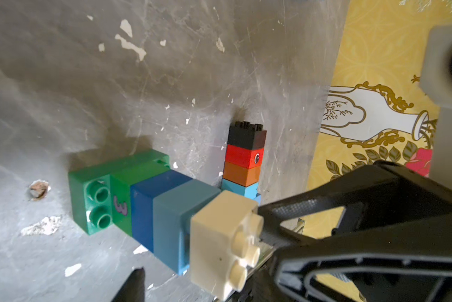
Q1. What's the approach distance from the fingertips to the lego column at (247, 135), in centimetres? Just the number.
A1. 16.9

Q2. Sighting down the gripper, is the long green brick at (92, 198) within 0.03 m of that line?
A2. no

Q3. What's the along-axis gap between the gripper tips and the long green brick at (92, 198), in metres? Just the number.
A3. 0.042

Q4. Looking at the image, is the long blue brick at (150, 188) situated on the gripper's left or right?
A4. left

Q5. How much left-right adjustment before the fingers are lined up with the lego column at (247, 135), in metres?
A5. 0.055 right

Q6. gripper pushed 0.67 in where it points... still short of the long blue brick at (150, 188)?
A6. yes

